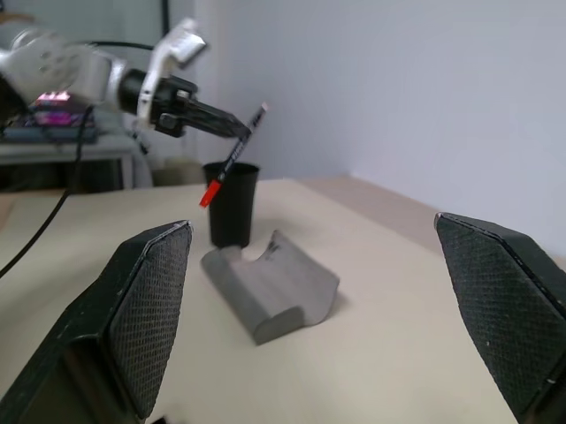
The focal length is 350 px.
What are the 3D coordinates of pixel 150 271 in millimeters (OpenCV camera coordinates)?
(-27, 12, 71)

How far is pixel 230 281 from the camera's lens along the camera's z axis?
38.7 centimetres

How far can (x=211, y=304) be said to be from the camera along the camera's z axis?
1.257 ft

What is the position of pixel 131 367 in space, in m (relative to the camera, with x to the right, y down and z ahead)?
(-0.027, 0.028, 0.063)

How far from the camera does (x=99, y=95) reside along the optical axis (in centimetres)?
38.6

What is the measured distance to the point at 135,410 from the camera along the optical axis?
65mm

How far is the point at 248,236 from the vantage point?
0.52 metres

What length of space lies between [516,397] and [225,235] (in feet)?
1.45

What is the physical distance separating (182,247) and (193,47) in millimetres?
357

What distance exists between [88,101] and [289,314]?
12.57 inches

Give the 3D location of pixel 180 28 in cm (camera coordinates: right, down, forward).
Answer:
(-11.2, -20.6, 38.8)

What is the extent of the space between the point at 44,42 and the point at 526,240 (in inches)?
16.39

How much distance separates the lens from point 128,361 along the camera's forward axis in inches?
2.44

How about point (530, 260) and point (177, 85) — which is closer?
point (530, 260)

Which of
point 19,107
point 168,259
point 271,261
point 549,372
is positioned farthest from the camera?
point 271,261

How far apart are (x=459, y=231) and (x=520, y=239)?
0.02 metres

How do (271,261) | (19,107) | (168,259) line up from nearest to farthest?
1. (168,259)
2. (19,107)
3. (271,261)

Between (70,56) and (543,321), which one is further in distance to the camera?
(70,56)

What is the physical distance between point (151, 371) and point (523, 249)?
79 mm

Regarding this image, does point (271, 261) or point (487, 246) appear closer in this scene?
point (487, 246)

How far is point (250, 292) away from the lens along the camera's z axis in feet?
1.19

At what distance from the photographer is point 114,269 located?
0.07m

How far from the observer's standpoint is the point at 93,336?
0.05 metres
